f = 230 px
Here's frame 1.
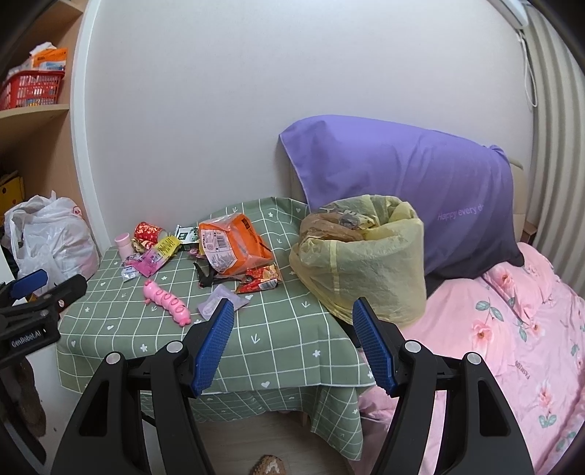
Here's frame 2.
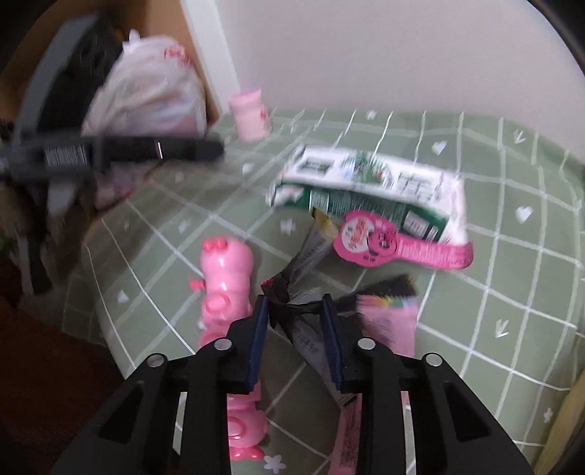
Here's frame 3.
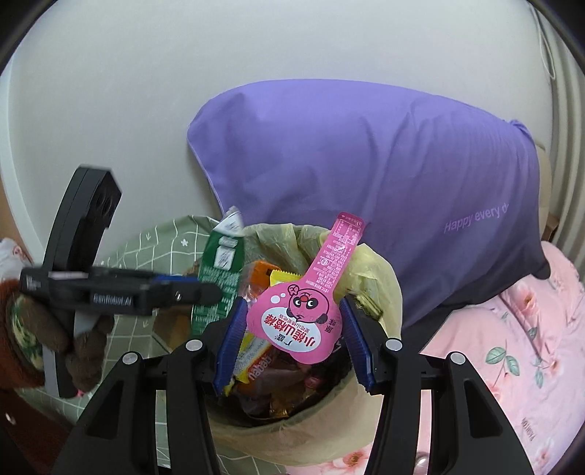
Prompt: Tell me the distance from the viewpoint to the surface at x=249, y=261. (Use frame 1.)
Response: 17.0 inches, roughly.

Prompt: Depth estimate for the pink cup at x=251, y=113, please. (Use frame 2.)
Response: That's 10.5 inches.

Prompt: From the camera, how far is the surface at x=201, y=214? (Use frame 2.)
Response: About 8.7 inches.

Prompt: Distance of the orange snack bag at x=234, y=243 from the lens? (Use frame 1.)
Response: Depth: 19.2 inches.

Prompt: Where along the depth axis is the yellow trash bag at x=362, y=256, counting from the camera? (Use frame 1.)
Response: Approximately 11.6 inches.

